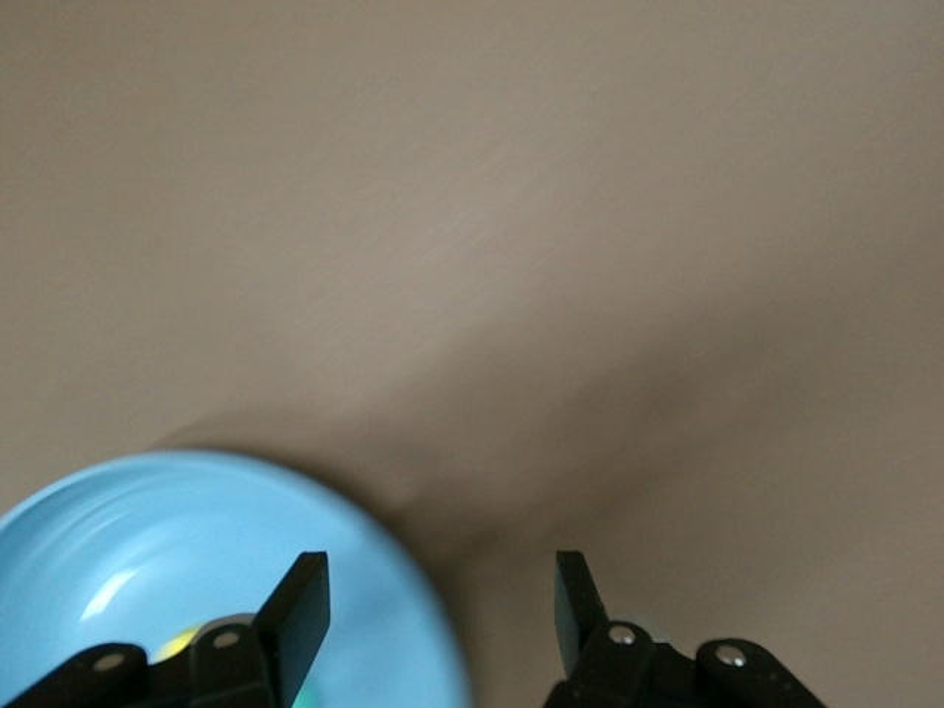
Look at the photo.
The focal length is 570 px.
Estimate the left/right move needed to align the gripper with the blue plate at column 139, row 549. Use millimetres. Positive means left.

+120

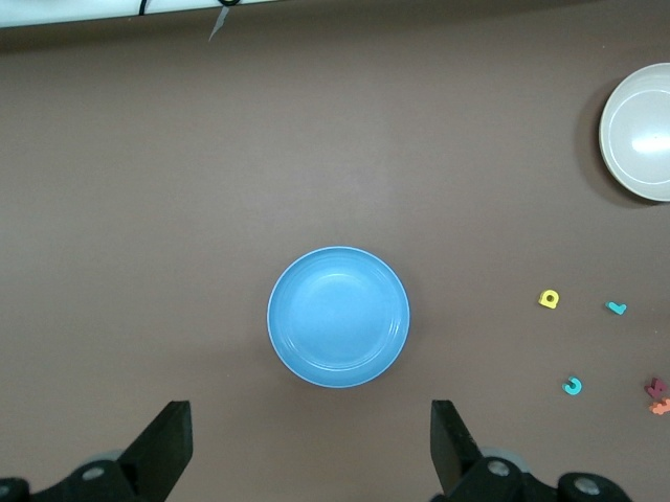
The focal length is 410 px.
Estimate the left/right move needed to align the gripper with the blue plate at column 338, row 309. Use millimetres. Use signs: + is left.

-10

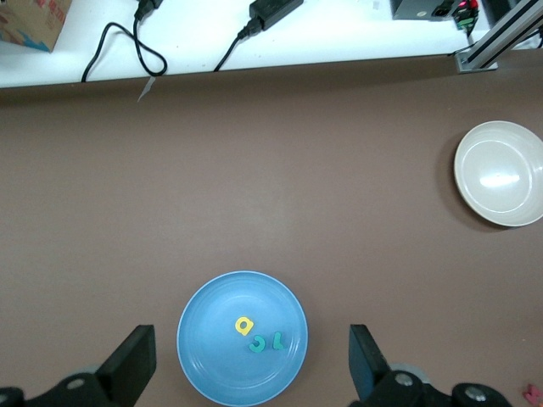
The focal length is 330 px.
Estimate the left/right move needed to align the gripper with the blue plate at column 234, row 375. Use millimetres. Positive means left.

+51

